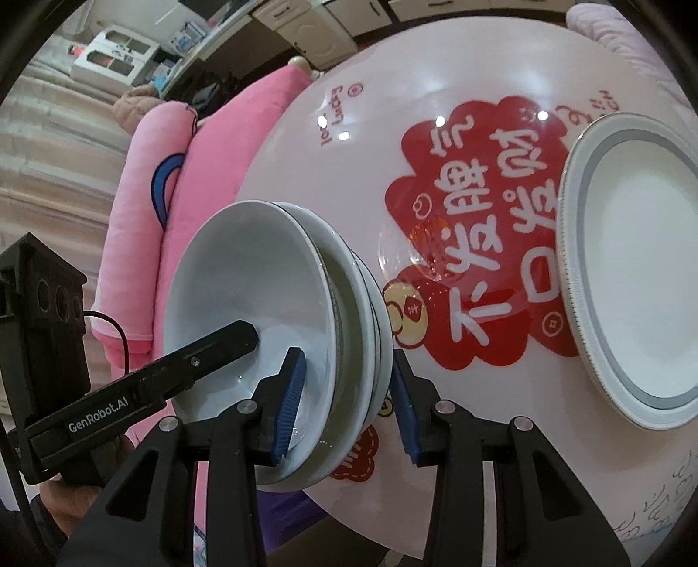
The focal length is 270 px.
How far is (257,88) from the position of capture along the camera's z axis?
0.614 meters

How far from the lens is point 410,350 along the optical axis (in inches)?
6.82

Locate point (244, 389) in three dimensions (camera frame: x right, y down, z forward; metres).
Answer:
(-0.060, 0.062, 0.147)

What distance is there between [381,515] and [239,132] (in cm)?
81.9

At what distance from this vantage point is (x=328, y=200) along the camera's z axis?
0.756 ft

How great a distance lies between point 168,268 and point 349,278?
87.7 cm

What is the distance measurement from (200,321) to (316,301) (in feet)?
0.275

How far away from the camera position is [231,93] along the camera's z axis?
1494 millimetres

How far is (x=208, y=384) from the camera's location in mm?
146

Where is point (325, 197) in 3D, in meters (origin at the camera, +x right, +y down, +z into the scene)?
(-0.017, -0.081, 0.232)

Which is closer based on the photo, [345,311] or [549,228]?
[345,311]

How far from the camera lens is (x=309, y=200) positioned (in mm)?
242

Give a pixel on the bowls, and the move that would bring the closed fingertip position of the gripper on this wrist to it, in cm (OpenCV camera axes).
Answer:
(271, 305), offset (-4.3, -2.6, 1.9)

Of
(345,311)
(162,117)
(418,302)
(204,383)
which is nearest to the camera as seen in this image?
(345,311)

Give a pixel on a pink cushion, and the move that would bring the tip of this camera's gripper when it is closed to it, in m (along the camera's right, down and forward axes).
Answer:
(144, 183), offset (-0.721, -0.411, 0.588)

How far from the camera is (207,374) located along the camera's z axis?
0.462ft

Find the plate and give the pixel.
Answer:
[633, 271]

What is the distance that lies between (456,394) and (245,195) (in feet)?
1.000

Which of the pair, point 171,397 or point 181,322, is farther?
point 181,322

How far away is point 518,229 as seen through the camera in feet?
0.470
